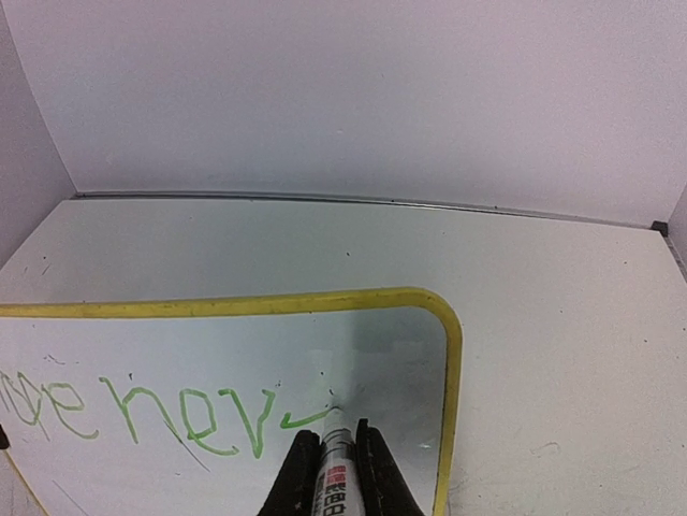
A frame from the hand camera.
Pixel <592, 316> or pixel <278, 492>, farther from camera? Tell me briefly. Seen from the camera, of pixel <592, 316> and pixel <278, 492> the further one is pixel <592, 316>.
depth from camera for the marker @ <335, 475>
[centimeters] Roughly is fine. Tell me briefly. The range from the camera to the marker @ <335, 475> is 7 cm.
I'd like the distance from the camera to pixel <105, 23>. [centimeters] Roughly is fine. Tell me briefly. Pixel <105, 23> lies at roughly 42 cm from the camera.
